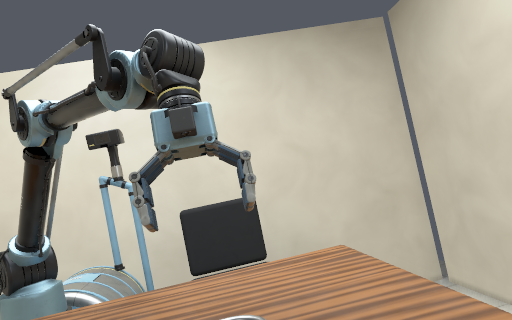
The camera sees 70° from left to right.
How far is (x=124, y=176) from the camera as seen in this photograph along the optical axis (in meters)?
2.317

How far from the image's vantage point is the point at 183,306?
669 mm

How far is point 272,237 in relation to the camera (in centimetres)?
241.0

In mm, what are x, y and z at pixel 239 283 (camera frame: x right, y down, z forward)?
(-34, 251, 745)

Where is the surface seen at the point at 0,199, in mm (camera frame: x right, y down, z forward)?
(-1540, 238, 2211)

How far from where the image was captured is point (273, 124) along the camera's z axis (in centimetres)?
247.1

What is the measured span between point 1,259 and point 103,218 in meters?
1.252

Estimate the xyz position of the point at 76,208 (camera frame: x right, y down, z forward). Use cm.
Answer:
(-110.8, 29.9, 226.4)

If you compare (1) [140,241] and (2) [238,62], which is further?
(2) [238,62]

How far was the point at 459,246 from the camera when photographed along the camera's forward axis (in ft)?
7.548

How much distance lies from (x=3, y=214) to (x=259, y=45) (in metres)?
1.923

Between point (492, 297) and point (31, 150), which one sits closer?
point (31, 150)

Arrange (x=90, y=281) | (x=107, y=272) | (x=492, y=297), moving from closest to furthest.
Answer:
(x=90, y=281), (x=107, y=272), (x=492, y=297)

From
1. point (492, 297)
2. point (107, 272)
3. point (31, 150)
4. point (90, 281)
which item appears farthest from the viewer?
point (492, 297)

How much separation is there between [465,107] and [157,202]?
1.891 metres

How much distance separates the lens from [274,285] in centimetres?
68.2

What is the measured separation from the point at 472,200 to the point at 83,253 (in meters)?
2.331

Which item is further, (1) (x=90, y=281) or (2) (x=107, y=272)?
(2) (x=107, y=272)

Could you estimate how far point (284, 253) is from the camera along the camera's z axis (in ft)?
7.915

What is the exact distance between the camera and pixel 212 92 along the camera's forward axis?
7.983 ft

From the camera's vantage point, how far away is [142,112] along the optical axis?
93.03 inches

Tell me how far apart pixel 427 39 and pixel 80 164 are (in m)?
2.262

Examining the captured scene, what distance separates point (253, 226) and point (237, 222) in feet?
0.280
